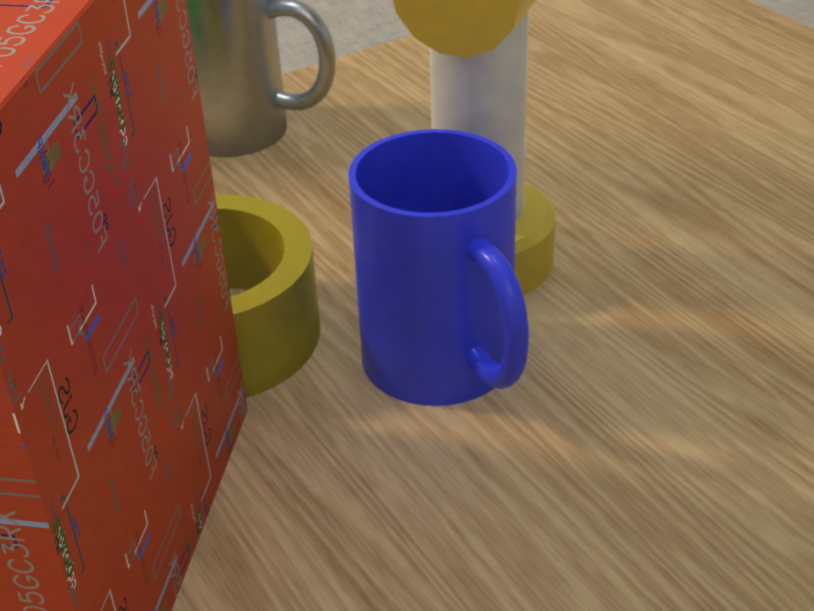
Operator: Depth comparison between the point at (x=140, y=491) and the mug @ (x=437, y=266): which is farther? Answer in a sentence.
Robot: Of the point at (x=140, y=491) and the mug @ (x=437, y=266), the more remote from the camera is the mug @ (x=437, y=266).
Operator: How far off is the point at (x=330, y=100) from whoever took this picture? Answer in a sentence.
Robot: Measured from the camera, the point at (x=330, y=100) is 78.7 centimetres away.
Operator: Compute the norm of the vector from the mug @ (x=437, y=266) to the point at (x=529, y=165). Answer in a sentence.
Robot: The direct distance between the mug @ (x=437, y=266) and the point at (x=529, y=165) works out to 22.5 centimetres.
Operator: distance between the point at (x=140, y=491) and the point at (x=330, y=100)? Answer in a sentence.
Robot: The point at (x=140, y=491) and the point at (x=330, y=100) are 41.3 centimetres apart.
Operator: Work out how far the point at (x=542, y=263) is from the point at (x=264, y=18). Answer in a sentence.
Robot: The vector from the point at (x=542, y=263) to the point at (x=264, y=18) has a length of 22.3 centimetres.
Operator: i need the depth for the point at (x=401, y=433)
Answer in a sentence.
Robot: The point at (x=401, y=433) lies at roughly 54.1 centimetres from the camera.
